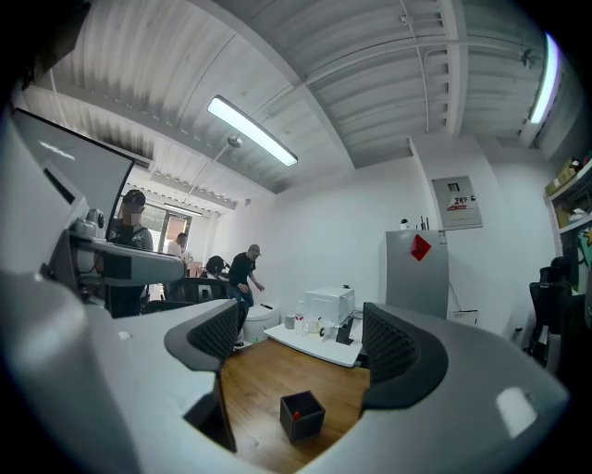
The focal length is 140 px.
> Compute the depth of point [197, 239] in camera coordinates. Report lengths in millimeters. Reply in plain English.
Point [197, 239] appears at a camera distance of 3871 mm.
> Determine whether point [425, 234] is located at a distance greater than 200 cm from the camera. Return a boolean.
False
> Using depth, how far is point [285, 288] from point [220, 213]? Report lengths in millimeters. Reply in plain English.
A string stretched from point [285, 288] to point [220, 213] would measure 3597 mm.
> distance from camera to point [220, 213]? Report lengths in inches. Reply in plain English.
Point [220, 213] lies at roughly 169.3 in from the camera.
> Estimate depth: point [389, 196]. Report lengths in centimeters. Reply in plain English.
Point [389, 196] has a depth from the camera of 148.8 cm.
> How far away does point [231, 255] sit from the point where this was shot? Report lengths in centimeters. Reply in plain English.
From the viewpoint of this photo, point [231, 255] is 329.8 cm away.
